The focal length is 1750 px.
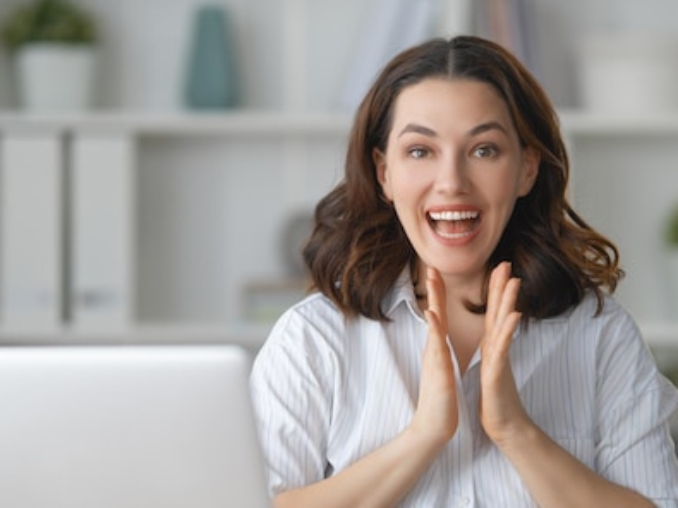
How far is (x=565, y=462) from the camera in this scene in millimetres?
1897

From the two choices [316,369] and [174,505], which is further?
[316,369]

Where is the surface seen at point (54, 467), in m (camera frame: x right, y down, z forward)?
(-0.23, 0.17, 1.41)

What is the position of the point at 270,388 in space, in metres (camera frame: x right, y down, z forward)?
(-0.08, 0.16, 2.06)

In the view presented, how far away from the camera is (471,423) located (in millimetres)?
2044

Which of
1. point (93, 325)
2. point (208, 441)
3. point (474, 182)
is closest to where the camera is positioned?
point (208, 441)

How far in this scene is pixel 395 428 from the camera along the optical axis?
202 cm

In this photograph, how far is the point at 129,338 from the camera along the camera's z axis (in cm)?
400

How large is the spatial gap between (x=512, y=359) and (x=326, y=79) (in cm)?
216

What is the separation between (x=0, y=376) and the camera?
4.64 feet

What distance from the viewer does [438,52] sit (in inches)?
83.5

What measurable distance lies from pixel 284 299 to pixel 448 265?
2.00 meters

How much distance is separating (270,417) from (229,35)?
2.23 metres

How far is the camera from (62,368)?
1.39 m

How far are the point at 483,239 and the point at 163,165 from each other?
220cm

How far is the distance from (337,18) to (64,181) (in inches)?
29.7

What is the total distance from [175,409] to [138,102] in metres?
2.89

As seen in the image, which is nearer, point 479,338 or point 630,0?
point 479,338

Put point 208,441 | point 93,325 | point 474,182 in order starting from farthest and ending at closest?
point 93,325 > point 474,182 > point 208,441

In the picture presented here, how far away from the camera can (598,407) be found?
6.89 ft

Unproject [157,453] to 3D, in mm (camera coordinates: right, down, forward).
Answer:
(-143, 157, 1377)

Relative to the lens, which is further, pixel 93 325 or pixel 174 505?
pixel 93 325

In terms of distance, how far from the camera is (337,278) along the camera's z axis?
7.06 ft
